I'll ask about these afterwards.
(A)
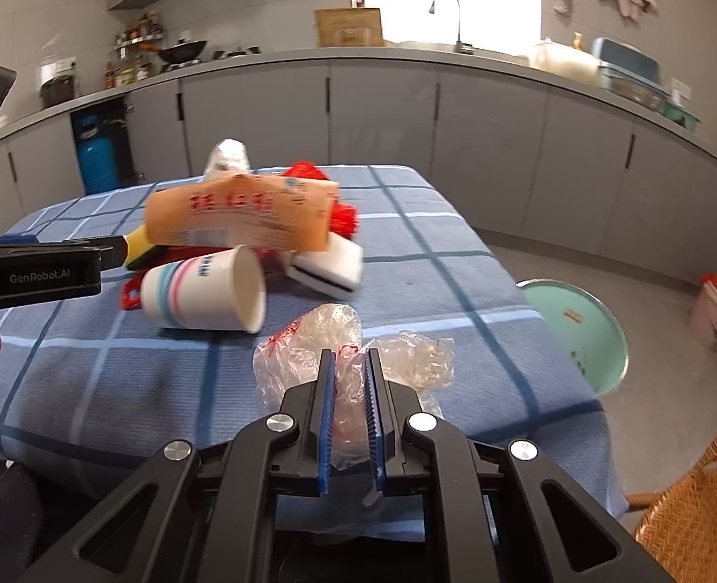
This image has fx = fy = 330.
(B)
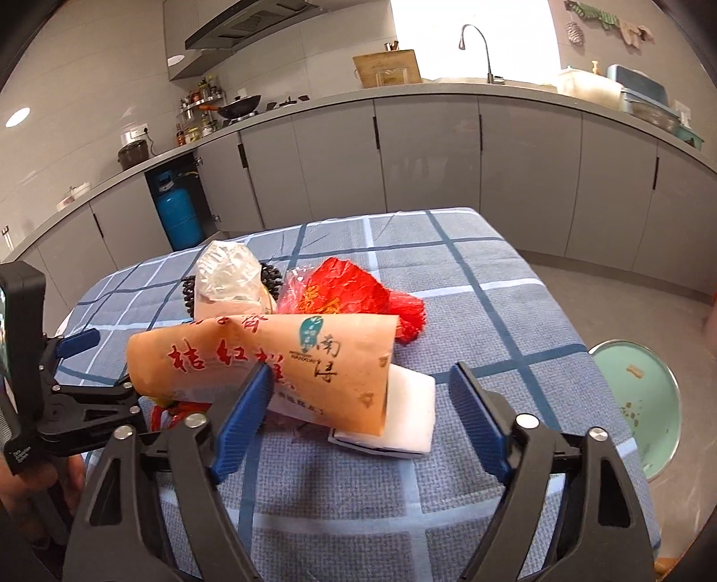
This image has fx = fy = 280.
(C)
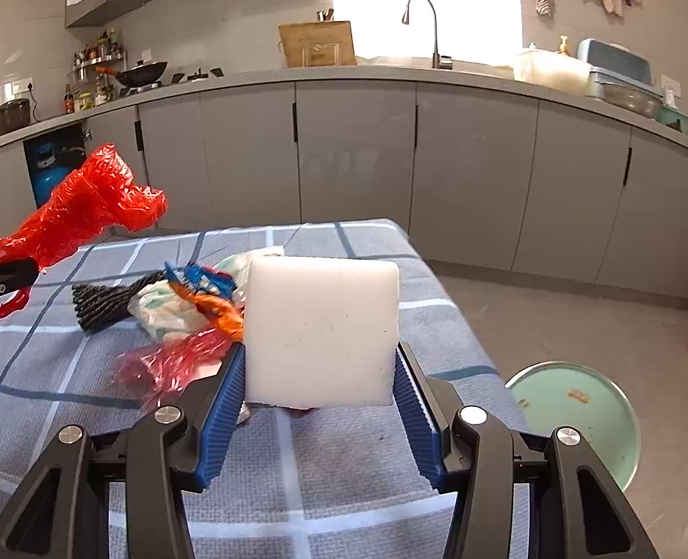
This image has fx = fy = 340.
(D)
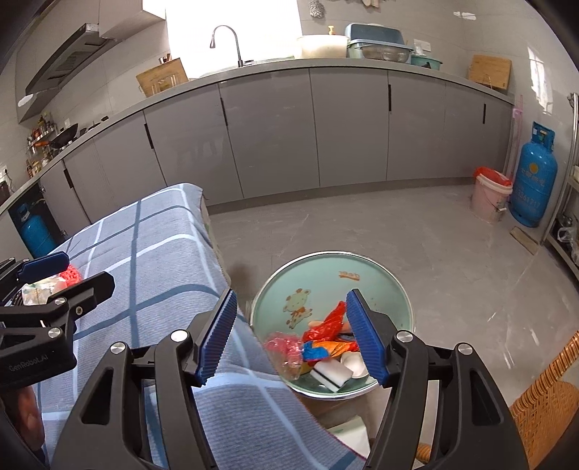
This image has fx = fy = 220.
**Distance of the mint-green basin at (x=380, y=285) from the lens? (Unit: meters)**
0.321

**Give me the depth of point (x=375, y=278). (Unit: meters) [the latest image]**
0.326

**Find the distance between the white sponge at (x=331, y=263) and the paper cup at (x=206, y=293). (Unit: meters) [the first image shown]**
0.105

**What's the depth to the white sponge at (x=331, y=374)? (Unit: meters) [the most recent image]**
0.299

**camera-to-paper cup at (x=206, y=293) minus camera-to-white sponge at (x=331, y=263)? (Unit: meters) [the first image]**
-0.060

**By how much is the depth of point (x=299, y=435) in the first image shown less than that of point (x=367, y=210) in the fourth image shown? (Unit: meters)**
1.059

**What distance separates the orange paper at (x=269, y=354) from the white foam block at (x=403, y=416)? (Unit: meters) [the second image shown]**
0.083

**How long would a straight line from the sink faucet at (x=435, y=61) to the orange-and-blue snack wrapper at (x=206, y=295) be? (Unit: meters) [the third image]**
1.488

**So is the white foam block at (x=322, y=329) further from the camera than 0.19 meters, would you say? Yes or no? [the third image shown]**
no

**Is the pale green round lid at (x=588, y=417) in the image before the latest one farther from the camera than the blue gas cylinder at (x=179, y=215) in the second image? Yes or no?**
no

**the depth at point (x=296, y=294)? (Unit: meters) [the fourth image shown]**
0.385

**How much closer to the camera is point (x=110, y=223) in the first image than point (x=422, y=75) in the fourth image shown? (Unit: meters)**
0.382

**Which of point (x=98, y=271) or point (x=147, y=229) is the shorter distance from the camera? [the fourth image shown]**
point (x=98, y=271)

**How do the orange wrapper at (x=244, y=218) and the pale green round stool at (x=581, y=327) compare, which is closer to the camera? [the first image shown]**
orange wrapper

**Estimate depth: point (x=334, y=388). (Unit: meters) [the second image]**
0.108

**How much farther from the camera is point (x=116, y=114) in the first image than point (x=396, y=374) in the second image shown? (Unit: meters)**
1.228

